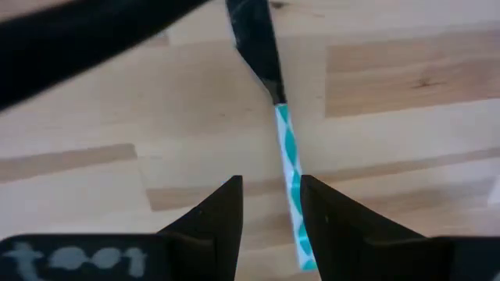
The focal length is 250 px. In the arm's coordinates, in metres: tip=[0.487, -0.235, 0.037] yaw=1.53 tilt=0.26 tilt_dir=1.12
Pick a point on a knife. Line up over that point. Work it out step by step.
Knife: at (285, 148)
Going straight down, the gripper lands at: (253, 146)
Error right in the picture: about 0.017 m
Error up in the picture: about -0.001 m
Picture right, in the arm's axes = (cos(yaw), sin(yaw)) = (cos(1.53), sin(1.53)) = (0.041, 0.999)
Picture up, in the arm's axes = (-sin(yaw), cos(yaw)) = (-0.999, 0.041)
Move = error right * picture right + error up * picture up = 0.017 * (0.041, 0.999) + (-0.001) * (-0.999, 0.041) = (0.002, 0.017) m
Goal = tip + move = (0.487, -0.235) + (0.002, 0.017) = (0.489, -0.218) m
Length of the move = sqrt(0.002^2 + 0.017^2) = 0.017 m
Already lined up (within 0.02 m)? 0.017 < 0.02, so yes
